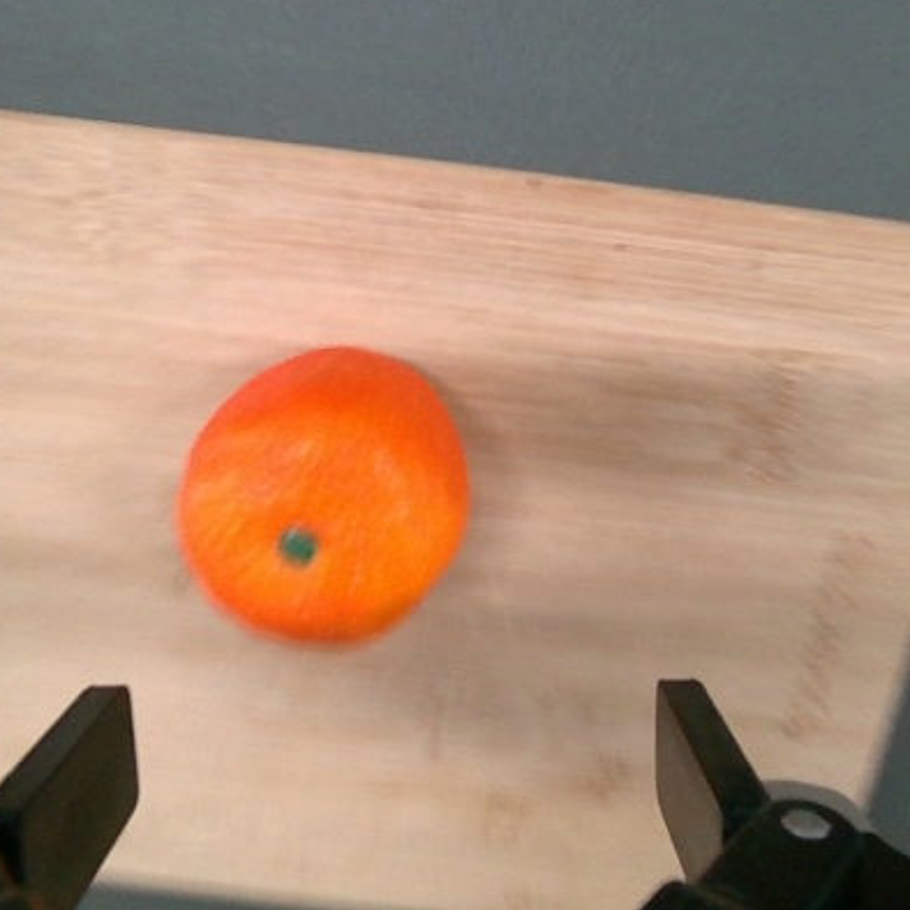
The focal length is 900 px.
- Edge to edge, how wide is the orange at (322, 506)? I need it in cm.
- Around 7.1 centimeters.
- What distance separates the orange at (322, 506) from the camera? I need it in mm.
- Around 188 millimeters.
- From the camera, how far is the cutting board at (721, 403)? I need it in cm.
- Around 23.7 centimeters.
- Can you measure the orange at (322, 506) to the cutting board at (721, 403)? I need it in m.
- Around 0.112 meters.
